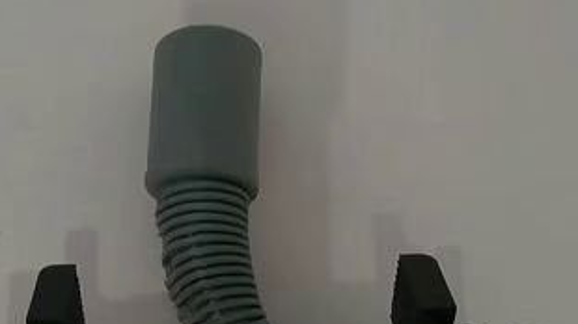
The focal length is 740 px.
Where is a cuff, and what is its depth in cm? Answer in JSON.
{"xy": [202, 112], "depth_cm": 17.4}
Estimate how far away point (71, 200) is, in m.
0.199
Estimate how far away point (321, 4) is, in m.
0.217
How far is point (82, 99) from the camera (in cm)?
20.7
